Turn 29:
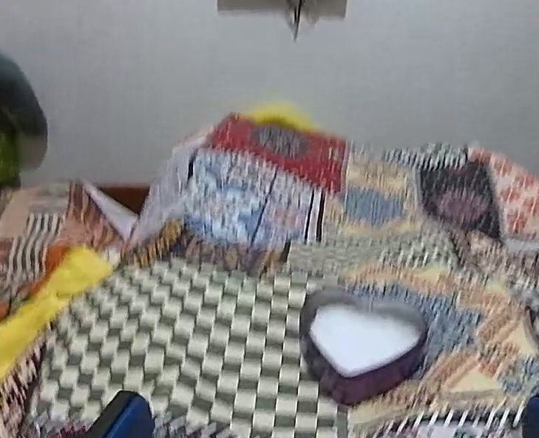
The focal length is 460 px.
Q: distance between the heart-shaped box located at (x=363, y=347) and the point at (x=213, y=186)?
37.9cm.
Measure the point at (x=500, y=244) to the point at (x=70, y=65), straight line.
150.1cm.
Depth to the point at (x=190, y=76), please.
148.3cm.
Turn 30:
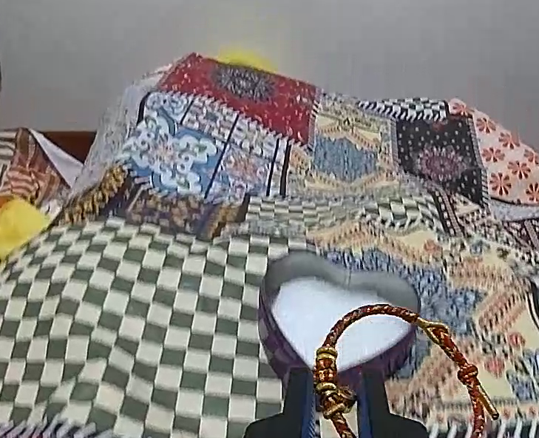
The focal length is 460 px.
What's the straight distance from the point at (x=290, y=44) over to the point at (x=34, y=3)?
88.6cm.
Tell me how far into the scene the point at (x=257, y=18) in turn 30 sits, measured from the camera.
132.2cm.
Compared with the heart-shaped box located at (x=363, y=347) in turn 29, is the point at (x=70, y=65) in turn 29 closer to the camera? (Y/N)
N.
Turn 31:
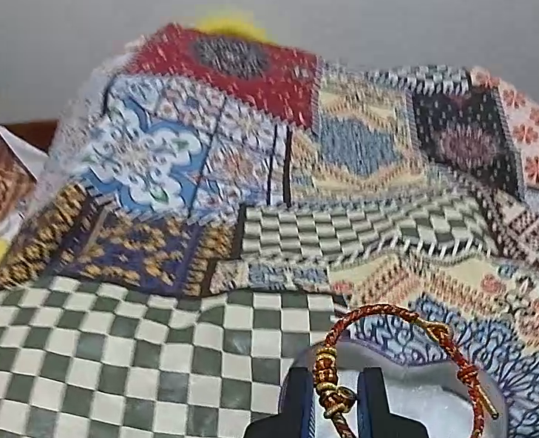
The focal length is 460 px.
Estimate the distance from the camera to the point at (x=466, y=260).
29.4cm.
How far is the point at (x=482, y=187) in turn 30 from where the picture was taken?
64.0cm.
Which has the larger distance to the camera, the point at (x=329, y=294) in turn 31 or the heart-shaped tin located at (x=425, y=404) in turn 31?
The point at (x=329, y=294) in turn 31.
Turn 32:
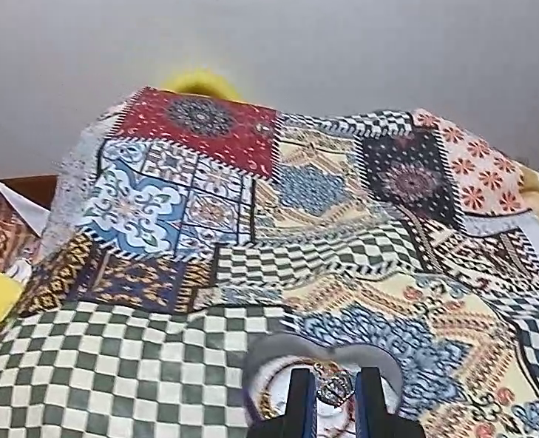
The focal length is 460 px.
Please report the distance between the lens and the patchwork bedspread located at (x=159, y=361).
28.6cm.
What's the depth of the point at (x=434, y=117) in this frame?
77.3cm.
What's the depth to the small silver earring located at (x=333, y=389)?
26.0cm.
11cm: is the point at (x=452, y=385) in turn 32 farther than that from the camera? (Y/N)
Y.
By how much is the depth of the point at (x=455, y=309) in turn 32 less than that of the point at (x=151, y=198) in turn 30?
11.5cm.
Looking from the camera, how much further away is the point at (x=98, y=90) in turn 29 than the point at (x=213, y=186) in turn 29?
87.7cm.
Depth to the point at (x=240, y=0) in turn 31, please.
119.5cm.
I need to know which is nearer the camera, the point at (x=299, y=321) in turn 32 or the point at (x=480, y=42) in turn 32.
The point at (x=299, y=321) in turn 32.
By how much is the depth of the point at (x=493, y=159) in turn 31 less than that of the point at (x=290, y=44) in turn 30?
82.6cm.
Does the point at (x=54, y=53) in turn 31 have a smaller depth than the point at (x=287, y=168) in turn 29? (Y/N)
N.
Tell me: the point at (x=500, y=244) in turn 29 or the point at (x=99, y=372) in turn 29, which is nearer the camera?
The point at (x=99, y=372) in turn 29.
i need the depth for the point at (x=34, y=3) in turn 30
126.5cm.
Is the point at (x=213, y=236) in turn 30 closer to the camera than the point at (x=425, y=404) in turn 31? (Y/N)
N.
